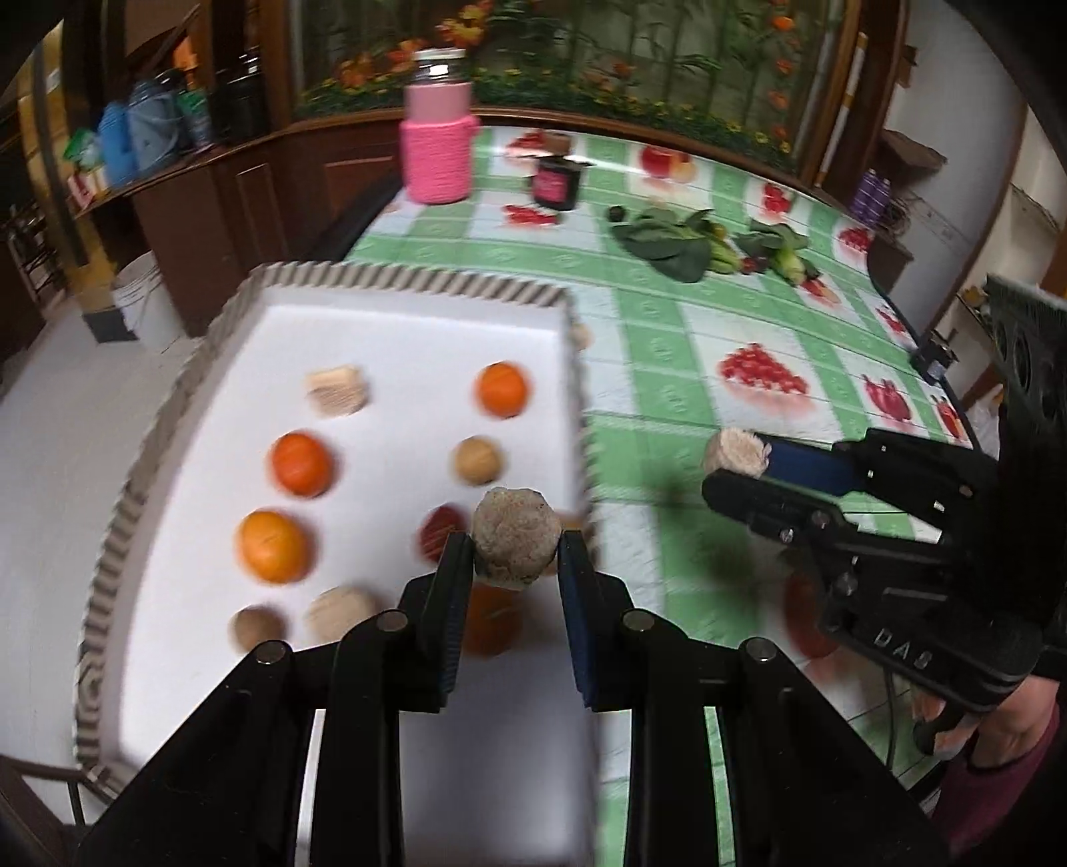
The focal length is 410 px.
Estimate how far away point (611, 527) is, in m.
0.200
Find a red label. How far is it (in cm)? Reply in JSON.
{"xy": [550, 185], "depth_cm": 39.6}
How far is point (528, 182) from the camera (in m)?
0.472
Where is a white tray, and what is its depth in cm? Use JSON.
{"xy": [498, 777], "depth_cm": 12.3}
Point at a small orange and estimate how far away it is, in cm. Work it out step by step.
Position in the image: (501, 389)
Edges: (491, 364), (513, 416)
Size in pixels = √((513 − 491)² + (416 − 364)²) = 56 px
Actual size ≈ 3.1 cm
Distance from the camera = focal length × actual size ÷ size in pixels = 410 × 3.1 ÷ 56 = 22.7 cm
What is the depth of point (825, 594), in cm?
8.4
